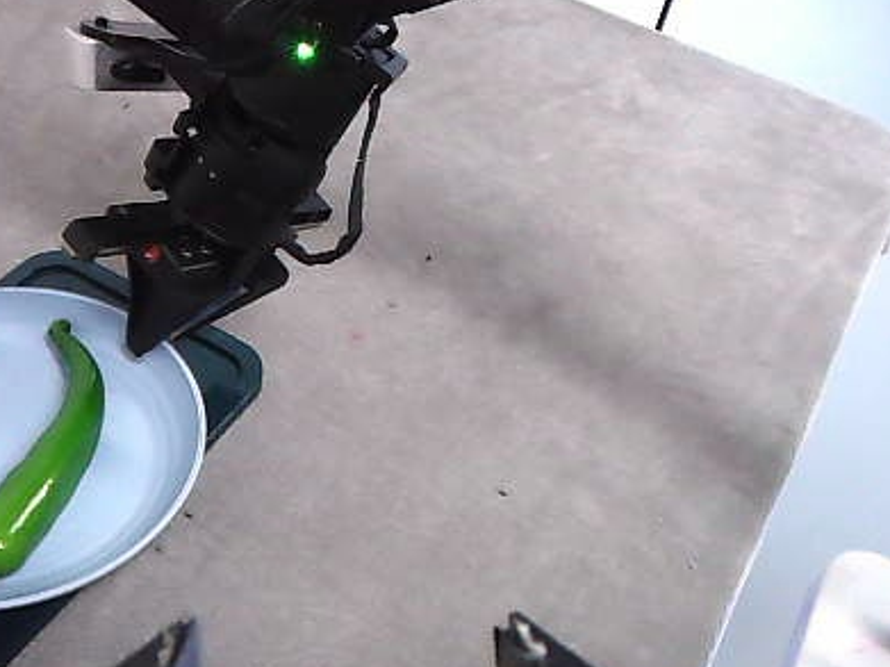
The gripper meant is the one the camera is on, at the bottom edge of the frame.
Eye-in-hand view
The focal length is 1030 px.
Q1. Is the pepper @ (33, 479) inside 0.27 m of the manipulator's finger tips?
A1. No

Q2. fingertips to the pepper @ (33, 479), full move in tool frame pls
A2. 0.152 m to the left, 0.117 m down, 0.342 m forward

